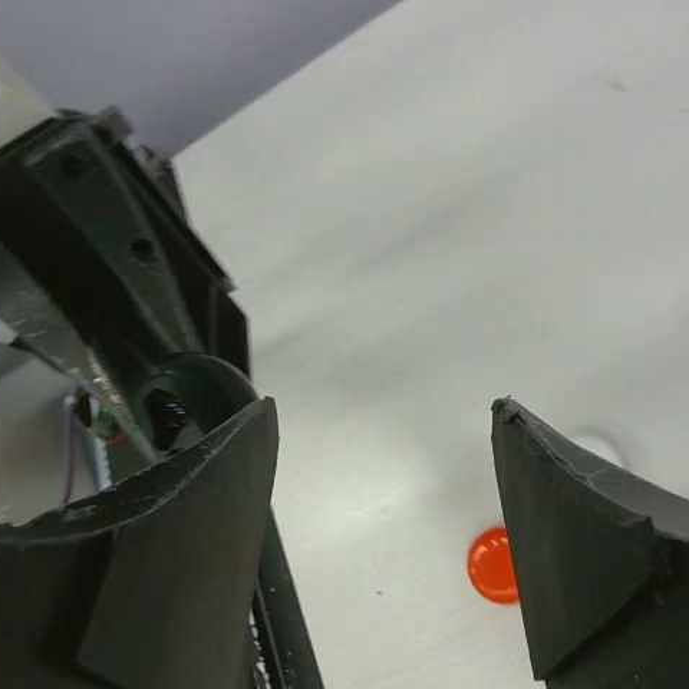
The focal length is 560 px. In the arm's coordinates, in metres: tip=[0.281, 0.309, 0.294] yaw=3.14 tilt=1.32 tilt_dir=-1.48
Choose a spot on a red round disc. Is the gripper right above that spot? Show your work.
Red round disc: at (493, 574)
Where the gripper would land: (526, 523)
Offset right in the picture ≈ -0.024 m
Offset up in the picture ≈ -0.034 m
Picture right, in the arm's axes = (cos(yaw), sin(yaw)) = (cos(3.14), sin(3.14)) = (-1.000, 0.002)
Picture up, in the arm's axes = (-sin(yaw), cos(yaw)) = (-0.002, -1.000)
Move = offset right · picture right + offset up · picture up = -0.024 · (-1.000, 0.002) + (-0.034) · (-0.002, -1.000) = (0.024, 0.034) m
New position = tip + move = (0.281, 0.309) + (0.024, 0.034) = (0.305, 0.343) m
Length of the move = √(0.024² + 0.034²) = 0.042 m
Lined up (within 0.02 m)? 0.042 ≥ 0.02, so no
